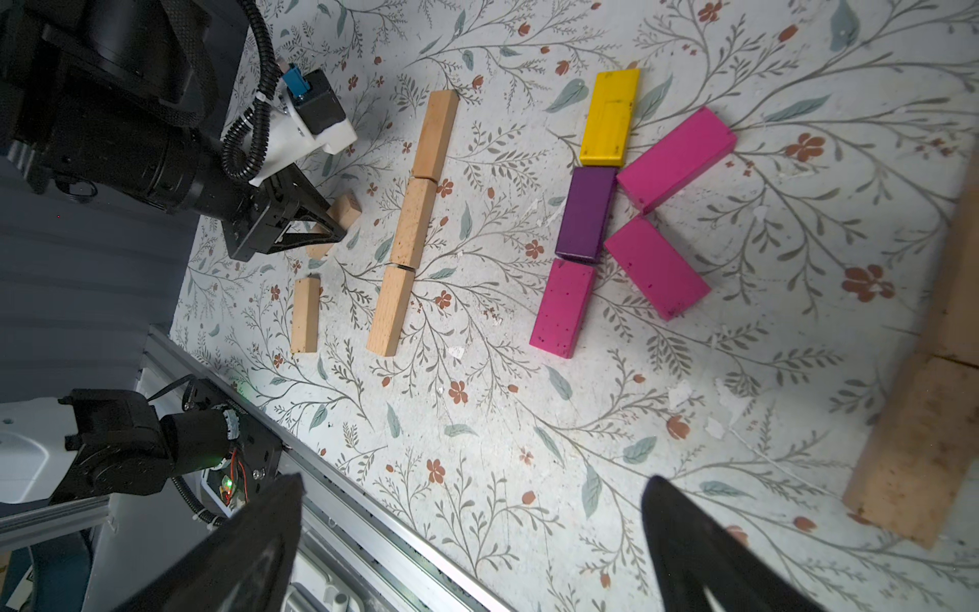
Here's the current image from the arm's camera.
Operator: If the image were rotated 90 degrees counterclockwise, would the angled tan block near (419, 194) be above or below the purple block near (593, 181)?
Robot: below
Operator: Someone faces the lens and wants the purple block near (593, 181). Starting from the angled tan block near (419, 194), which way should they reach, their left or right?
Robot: left
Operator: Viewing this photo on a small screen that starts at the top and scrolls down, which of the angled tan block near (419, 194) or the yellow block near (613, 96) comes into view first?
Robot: the yellow block
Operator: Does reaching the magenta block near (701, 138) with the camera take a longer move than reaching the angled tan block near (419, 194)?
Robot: no
